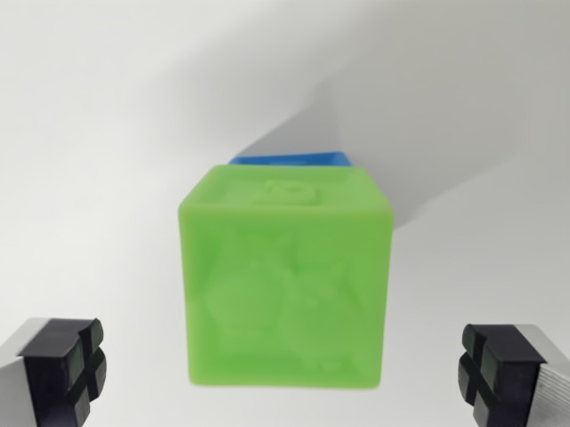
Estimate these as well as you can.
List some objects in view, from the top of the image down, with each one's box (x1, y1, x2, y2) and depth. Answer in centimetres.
- blue block: [230, 151, 352, 166], 20.3 cm
- green cube block: [179, 165, 393, 388], 11.9 cm

